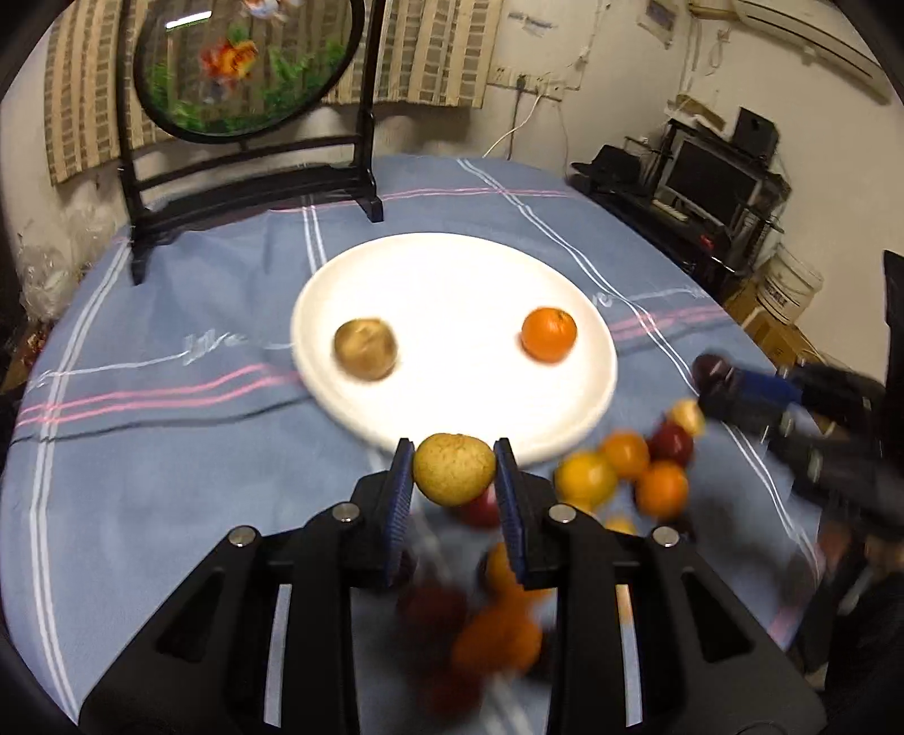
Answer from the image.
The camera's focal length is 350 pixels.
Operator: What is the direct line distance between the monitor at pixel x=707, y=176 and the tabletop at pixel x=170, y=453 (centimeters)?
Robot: 178.6
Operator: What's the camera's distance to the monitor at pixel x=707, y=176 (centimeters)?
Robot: 104.7
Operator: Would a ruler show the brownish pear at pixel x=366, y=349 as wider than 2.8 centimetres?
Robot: yes
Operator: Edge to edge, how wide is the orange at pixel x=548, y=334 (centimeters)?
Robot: 4.4
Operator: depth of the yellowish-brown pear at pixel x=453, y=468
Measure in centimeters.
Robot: 10.7
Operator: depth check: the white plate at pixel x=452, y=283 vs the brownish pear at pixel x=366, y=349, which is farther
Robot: white plate
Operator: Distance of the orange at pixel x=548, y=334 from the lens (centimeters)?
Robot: 25.9
